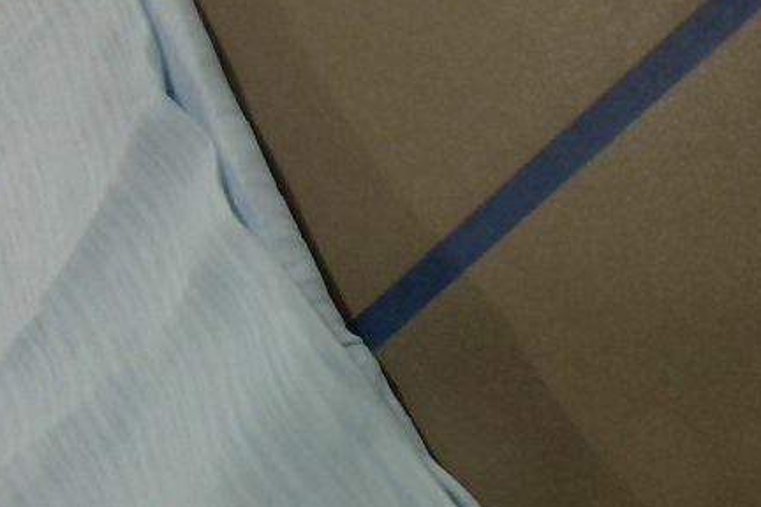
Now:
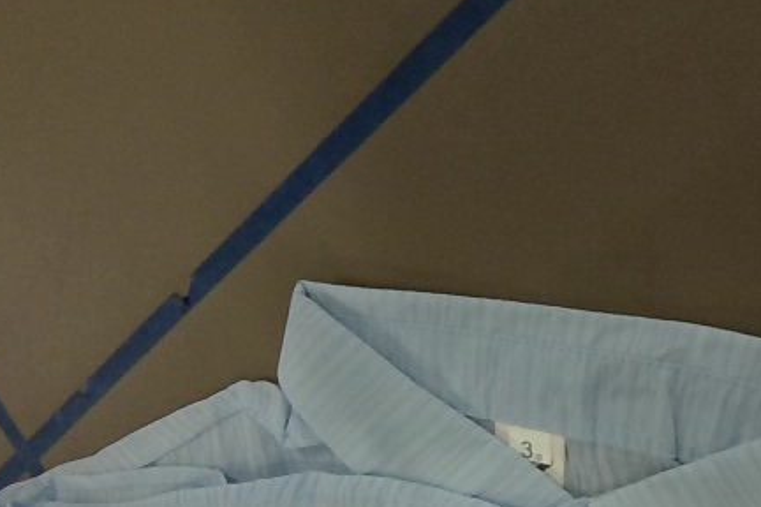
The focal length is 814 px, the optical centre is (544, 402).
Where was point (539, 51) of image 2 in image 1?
[520, 313]
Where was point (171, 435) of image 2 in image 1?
out of view
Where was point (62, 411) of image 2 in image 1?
out of view
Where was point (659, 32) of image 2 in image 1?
[682, 285]
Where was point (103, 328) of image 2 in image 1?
out of view
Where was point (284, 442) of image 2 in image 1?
out of view
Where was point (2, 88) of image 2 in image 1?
out of view
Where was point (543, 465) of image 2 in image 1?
out of view
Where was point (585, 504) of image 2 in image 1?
out of view
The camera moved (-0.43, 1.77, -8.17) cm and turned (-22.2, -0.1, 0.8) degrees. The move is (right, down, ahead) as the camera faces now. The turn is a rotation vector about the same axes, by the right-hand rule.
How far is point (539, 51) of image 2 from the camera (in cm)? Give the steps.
Match in image 1: (520, 313)
Lens distortion: small
Corrected for the turn = (520, 313) rotated by (22.2, 0.1, -0.8) degrees = (515, -38)
Disparity in y = -38 − 51 = -89 px
Pixels from centre = -38 − 402 = -440 px
Depth = (focal length × move down − pixels from centre × move ahead) / disparity = (814 × 1.77 − (-440) × (-8.17)) / (-89) = (1440.78 − 3594.8) / (-89) = -2154.02 / (-89) = 24.2 cm
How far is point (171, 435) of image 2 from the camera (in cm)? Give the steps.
Match in image 1: out of view, so can't triangulate
Depth by eye ≈ 31.9 cm
